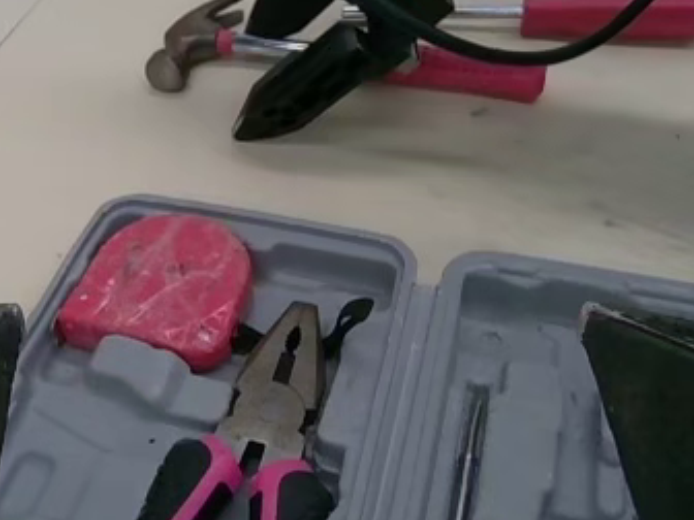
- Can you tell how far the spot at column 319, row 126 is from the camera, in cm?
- approx. 36.0 centimetres
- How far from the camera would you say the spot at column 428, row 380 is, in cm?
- approx. 24.6 centimetres
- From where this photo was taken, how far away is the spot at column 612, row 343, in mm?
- approx. 100 millimetres
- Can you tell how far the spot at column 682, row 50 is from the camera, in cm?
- approx. 40.0 centimetres
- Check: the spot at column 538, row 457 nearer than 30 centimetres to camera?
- yep
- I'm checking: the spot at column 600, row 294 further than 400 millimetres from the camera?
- nope
